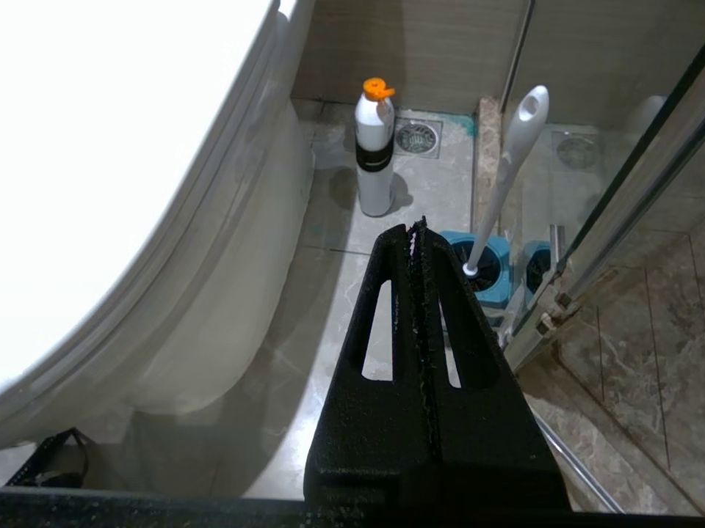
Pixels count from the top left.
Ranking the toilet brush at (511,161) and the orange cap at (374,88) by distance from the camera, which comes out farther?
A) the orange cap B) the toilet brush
A) the orange cap
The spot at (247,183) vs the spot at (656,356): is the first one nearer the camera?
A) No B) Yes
B) Yes
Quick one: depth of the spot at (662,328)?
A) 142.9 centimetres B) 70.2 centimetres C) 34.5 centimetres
B) 70.2 centimetres
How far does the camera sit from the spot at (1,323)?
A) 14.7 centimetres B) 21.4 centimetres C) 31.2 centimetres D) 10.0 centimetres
C) 31.2 centimetres
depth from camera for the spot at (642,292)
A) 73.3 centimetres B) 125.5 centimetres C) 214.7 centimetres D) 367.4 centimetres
A) 73.3 centimetres
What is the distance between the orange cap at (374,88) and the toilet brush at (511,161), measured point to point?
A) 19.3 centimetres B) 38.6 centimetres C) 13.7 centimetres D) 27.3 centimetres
D) 27.3 centimetres
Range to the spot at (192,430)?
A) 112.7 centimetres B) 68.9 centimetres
B) 68.9 centimetres
